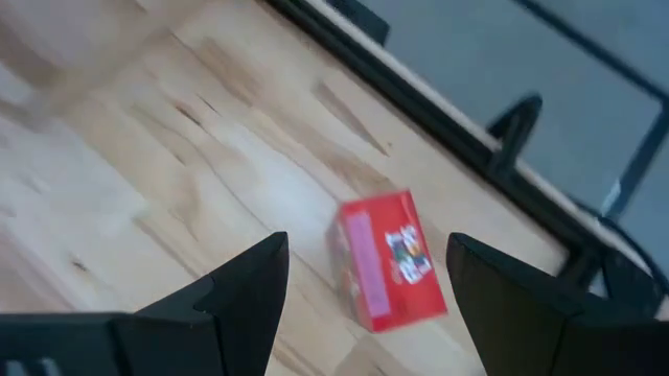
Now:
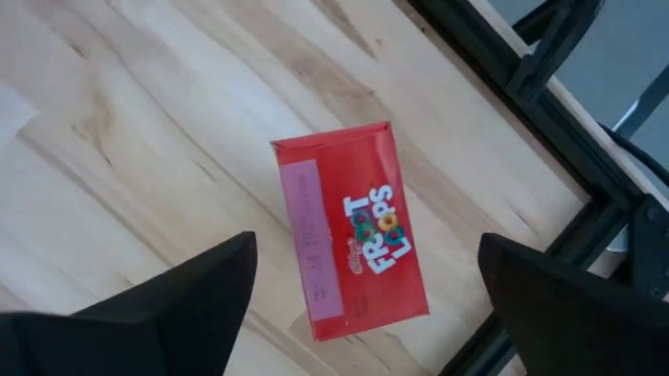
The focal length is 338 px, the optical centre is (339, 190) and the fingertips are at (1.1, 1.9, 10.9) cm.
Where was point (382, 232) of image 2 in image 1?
[411, 255]
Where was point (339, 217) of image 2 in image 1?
[383, 246]
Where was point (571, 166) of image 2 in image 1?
[547, 227]
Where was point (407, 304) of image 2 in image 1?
[431, 307]
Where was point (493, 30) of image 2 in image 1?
[470, 134]
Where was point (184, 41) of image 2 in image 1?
[255, 152]
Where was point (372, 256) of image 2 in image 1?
[407, 272]
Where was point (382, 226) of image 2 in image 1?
[411, 251]
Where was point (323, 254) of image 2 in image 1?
[375, 271]
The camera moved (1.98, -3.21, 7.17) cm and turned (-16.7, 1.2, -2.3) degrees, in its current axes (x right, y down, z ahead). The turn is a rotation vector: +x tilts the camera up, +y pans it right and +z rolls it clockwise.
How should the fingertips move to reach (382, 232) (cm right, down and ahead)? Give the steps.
Match in image 1: (411, 255)
Lens distortion: small
With the camera's turn undone = (411, 255) rotated by (16.7, -1.2, 2.3) degrees = (402, 158)
Disparity in y = 158 − 232 = -74 px
Pixels from centre = 158 − 190 = -32 px
Depth = (focal length × move down − pixels from centre × move ahead) / disparity = (338 × (-3.21) − (-32) × 7.17) / (-74) = (-1084.98 − (-229.44)) / (-74) = -855.54 / (-74) = 11.6 cm
Right of the camera = (x − centre x) × depth / focal length = (382 − 339) × 11.6 / 338 = 1.5 cm
Down from the camera = (y − centre y) × depth / focal length = (232 − 190) × 11.6 / 338 = 1.4 cm
From the fingertips = (right, down, depth) − fingertips = (1.5, 1.4, 11.6) − (1.1, 1.9, 10.9) = (0.4, -0.5, 0.7) cm
If I closed now, would that point be between the fingertips? maybe
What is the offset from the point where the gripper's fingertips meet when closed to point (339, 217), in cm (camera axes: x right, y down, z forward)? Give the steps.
Match in image 1: (383, 246)
Lens distortion: small
With the camera's turn undone = (383, 246) rotated by (16.7, -1.2, 2.3) degrees = (375, 148)
Disparity in y = 148 − 217 = -69 px
Pixels from centre = 148 − 190 = -42 px
Depth = (focal length × move down − pixels from centre × move ahead) / disparity = (338 × (-3.21) − (-42) × 7.17) / (-69) = (-1084.98 − (-301.14)) / (-69) = -783.84 / (-69) = 11.4 cm
Right of the camera = (x − centre x) × depth / focal length = (339 − 339) × 11.4 / 338 = 0.0 cm
Down from the camera = (y − centre y) × depth / focal length = (217 − 190) × 11.4 / 338 = 0.9 cm
From the fingertips = (right, down, depth) − fingertips = (0.0, 0.9, 11.4) − (1.1, 1.9, 10.9) = (-1.1, -1.0, 0.5) cm
If I closed now, would that point be between the fingertips? maybe
